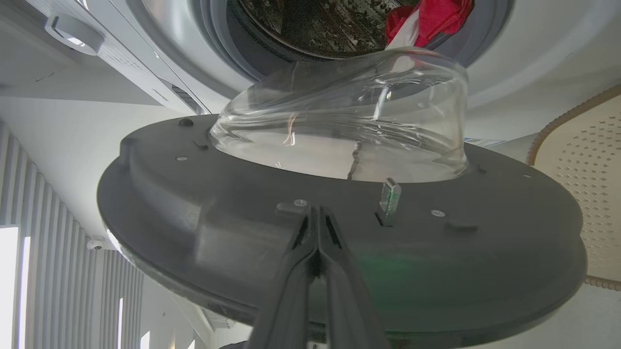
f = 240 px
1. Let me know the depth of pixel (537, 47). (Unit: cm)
26.0 cm
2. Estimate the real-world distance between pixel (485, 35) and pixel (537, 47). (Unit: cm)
6.2 cm
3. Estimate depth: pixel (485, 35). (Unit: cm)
26.5 cm
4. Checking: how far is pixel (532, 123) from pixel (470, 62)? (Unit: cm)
25.9 cm
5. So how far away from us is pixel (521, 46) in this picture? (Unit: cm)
26.4 cm
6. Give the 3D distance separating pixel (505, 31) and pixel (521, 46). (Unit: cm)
3.5 cm
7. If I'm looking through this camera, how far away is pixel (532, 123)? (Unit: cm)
44.3 cm
